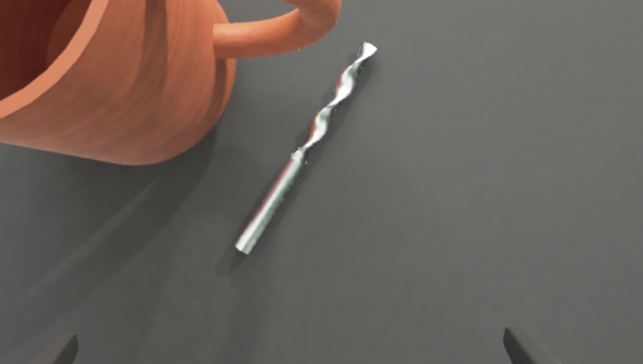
1. Would the surface at (541, 239) be more than 0.079 m from the camera in this shot? True or false?
True.
2. The surface at (299, 332): less than 0.09 m from camera? True or false?
False.
3. 0.2 m: is the surface at (447, 13) farther than that from the camera? True or false?
False.
4. depth of the surface at (253, 223)
In m, please. Leave out the unit.
0.170
5. What's the depth of the mug at pixel (26, 11) in this frame, in m? Leave out the unit.
0.168
6. Tell me the distance from the camera to the surface at (214, 53). In m, please. Leave out the unit.
0.157
